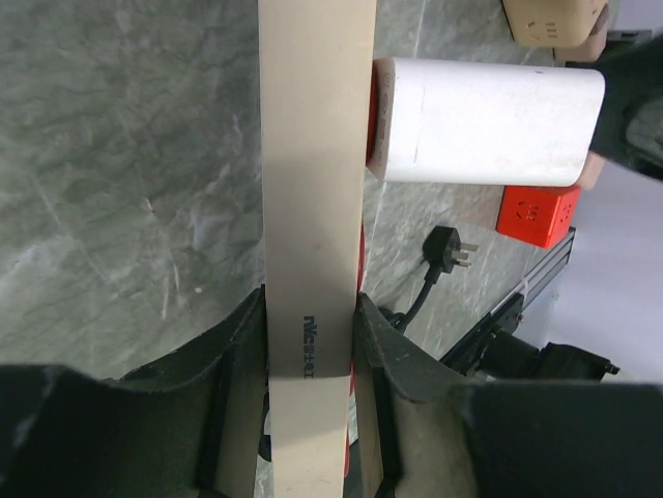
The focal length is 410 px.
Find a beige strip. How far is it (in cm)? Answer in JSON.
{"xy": [316, 44], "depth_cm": 9.8}
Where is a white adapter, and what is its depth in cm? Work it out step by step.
Pixel: (459, 121)
Endpoints: (376, 118), (593, 131)
Apparent size = √((593 - 376)² + (131 - 118)²) = 217 px
Real size ≈ 5.9 cm
Distance from the camera = focal length · real size / apparent size = 410 · 5.9 / 217 = 11.1 cm
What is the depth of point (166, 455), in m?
0.057
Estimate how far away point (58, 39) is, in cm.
14.3
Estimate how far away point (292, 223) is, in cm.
11.5
